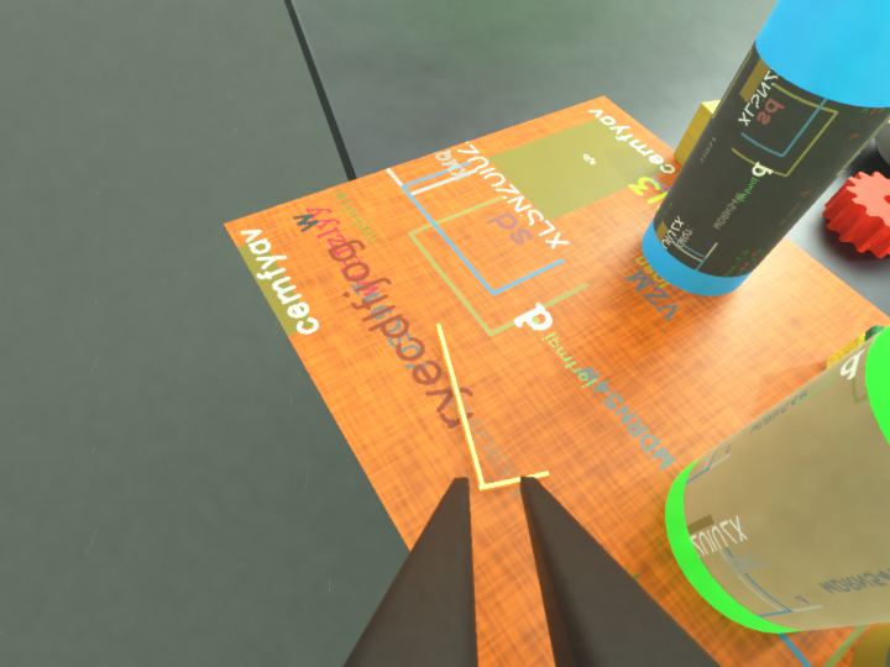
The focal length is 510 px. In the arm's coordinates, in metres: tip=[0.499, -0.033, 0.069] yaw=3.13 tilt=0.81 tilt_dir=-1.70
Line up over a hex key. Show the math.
Hex key: at (467, 431)
Going straight down, the gripper lands at: (477, 514)
Offset right in the image ≈ -0.003 m
Offset up in the image ≈ 0.032 m
Image right, in the arm's axes = (cos(yaw), sin(yaw)) = (cos(3.13), sin(3.13)) = (-1.000, 0.012)
Image up, in the arm's axes = (-sin(yaw), cos(yaw)) = (-0.012, -1.000)
Move = offset right × image right + offset up × image up = -0.003 × (-1.000, 0.012) + 0.032 × (-0.012, -1.000) = (0.003, -0.032) m
Goal = tip + move = (0.499, -0.033) + (0.003, -0.032) = (0.502, -0.065) m
Distance to move = √(0.003² + (-0.032)²) = 0.032 m
Lined up already (within 0.02 m)? 0.032 ≥ 0.02, so no
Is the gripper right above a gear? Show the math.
Gear: at (862, 213)
Going straight down, the gripper lands at: (477, 514)
Offset right in the image ≈ 0.222 m
Offset up in the image ≈ 0.166 m
Image right, in the arm's axes = (cos(yaw), sin(yaw)) = (cos(3.13), sin(3.13)) = (-1.000, 0.012)
Image up, in the arm's axes = (-sin(yaw), cos(yaw)) = (-0.012, -1.000)
Move = offset right × image right + offset up × image up = 0.222 × (-1.000, 0.012) + 0.166 × (-0.012, -1.000) = (-0.224, -0.163) m
Goal = tip + move = (0.499, -0.033) + (-0.224, -0.163) = (0.275, -0.196) m
Distance to move = √((-0.224)² + (-0.163)²) = 0.277 m
Lined up (within 0.02 m)? 0.277 ≥ 0.02, so no
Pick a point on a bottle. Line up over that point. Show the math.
Bottle: at (774, 141)
Going straight down, the gripper lands at: (477, 514)
Offset right in the image ≈ 0.107 m
Offset up in the image ≈ 0.119 m
Image right, in the arm's axes = (cos(yaw), sin(yaw)) = (cos(3.13), sin(3.13)) = (-1.000, 0.012)
Image up, in the arm's axes = (-sin(yaw), cos(yaw)) = (-0.012, -1.000)
Move = offset right × image right + offset up × image up = 0.107 × (-1.000, 0.012) + 0.119 × (-0.012, -1.000) = (-0.108, -0.118) m
Goal = tip + move = (0.499, -0.033) + (-0.108, -0.118) = (0.391, -0.151) m
Distance to move = √((-0.108)² + (-0.118)²) = 0.160 m
Lined up already (within 0.02 m)? 0.160 ≥ 0.02, so no
